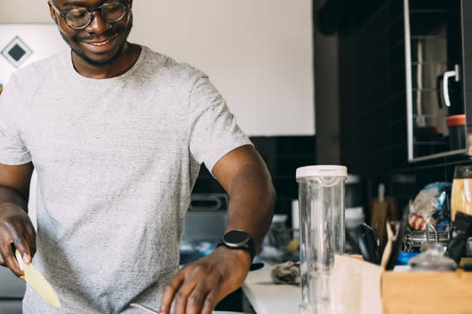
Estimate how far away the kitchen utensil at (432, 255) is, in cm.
79.3
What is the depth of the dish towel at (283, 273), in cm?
217.0
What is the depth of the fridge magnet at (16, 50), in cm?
307.0
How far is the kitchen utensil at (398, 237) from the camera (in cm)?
83.6
